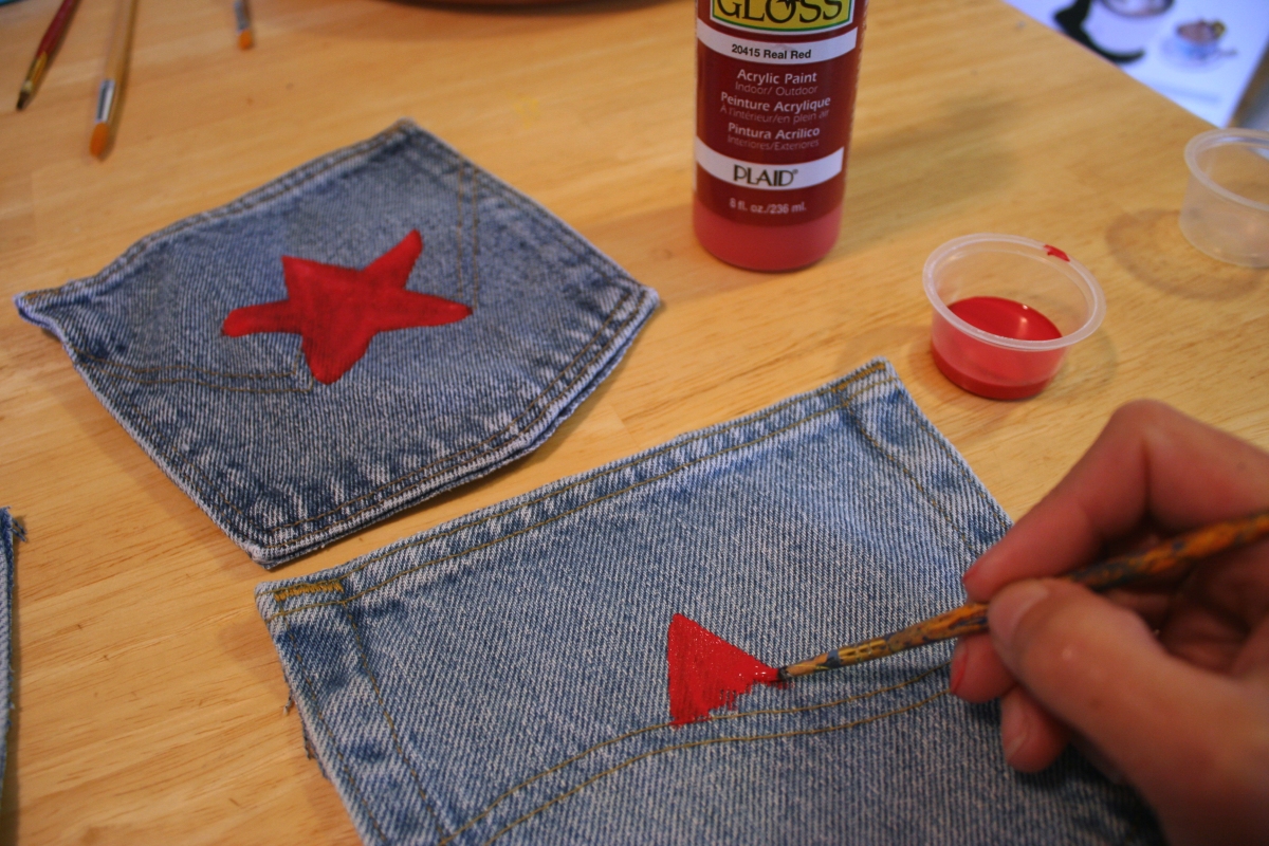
### What does the denim scrap at 401,380 measure lengthwise?
16.3 centimeters

### How far is the denim scrap at 401,380 away from the plastic paint cup at 1007,312?
17.3 centimeters

